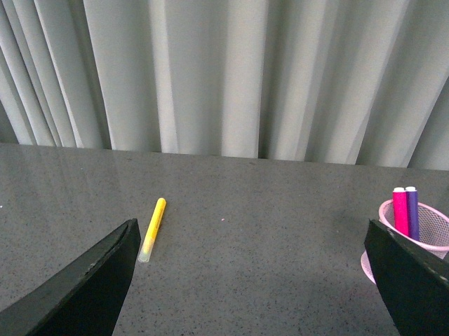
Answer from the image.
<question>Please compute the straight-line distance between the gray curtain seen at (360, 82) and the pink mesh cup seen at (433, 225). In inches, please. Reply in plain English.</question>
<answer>The distance from the gray curtain seen at (360, 82) to the pink mesh cup seen at (433, 225) is 12.6 in.</answer>
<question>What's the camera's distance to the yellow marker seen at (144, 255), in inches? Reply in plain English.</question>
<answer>Relative to the camera, the yellow marker seen at (144, 255) sits at a depth of 16.0 in.</answer>
